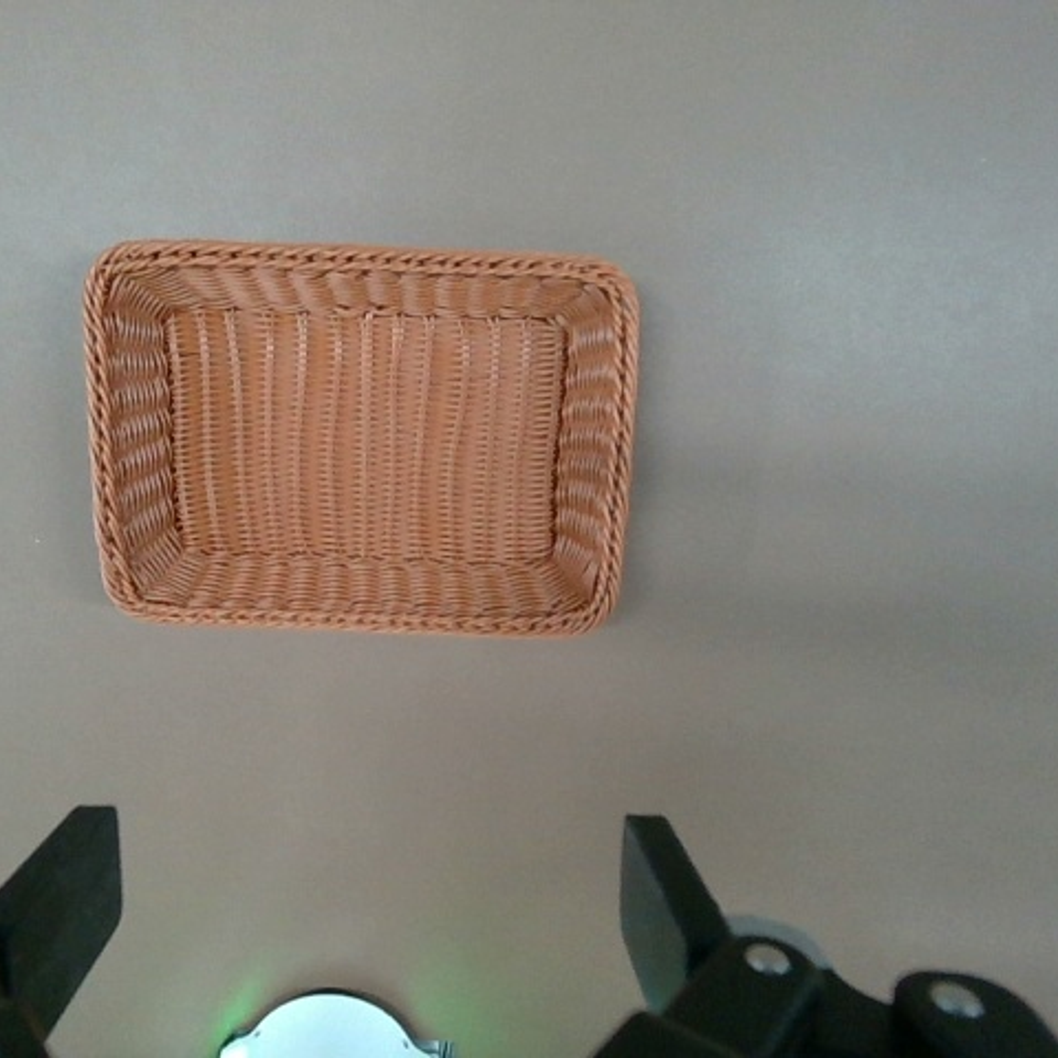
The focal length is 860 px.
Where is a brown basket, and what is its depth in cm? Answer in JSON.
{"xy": [347, 435], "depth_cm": 60.4}
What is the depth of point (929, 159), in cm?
56.7
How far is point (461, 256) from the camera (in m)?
0.519
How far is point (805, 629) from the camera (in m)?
0.641
